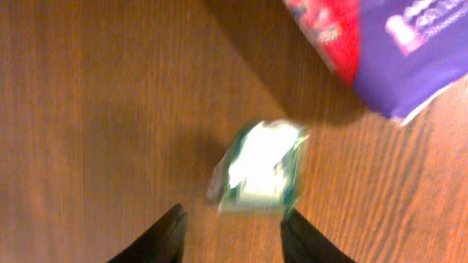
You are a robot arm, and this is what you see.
fingertips—the packet at column 390, row 43 distance? Use m. A rough figure will do.
Around 0.10 m to the packet at column 390, row 43.

